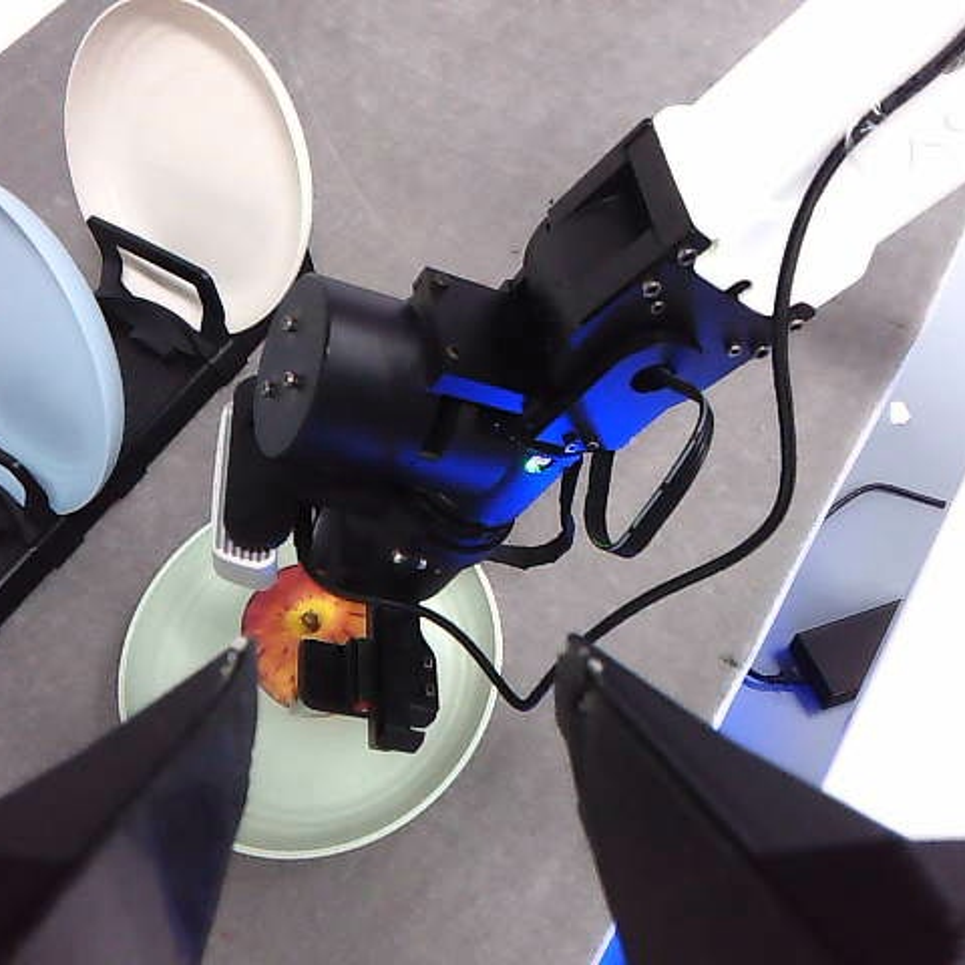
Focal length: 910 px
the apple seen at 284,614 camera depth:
0.46 metres
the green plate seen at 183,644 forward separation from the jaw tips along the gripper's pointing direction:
0.32 metres
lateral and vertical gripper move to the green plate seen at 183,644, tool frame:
left 0.12 metres, down 0.19 metres
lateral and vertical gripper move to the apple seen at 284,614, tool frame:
left 0.06 metres, down 0.15 metres
